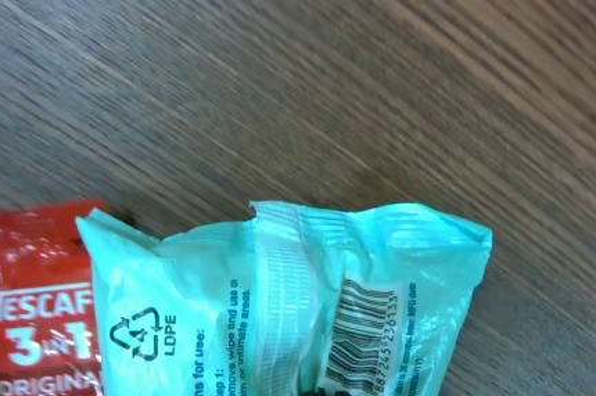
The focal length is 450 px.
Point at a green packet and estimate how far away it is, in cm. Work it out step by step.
Position in the image: (286, 303)
Edge pixels: (101, 353), (454, 343)
Size in the image = √((454 - 101)² + (353 - 343)²) = 353 px
True size ≈ 7.5 cm
Distance = focal length · true size / size in the image = 450 · 7.5 / 353 = 9.6 cm
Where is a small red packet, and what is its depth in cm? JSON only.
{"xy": [31, 281], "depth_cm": 9.6}
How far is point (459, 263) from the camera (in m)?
0.099
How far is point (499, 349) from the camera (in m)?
0.118
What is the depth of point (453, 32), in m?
0.104
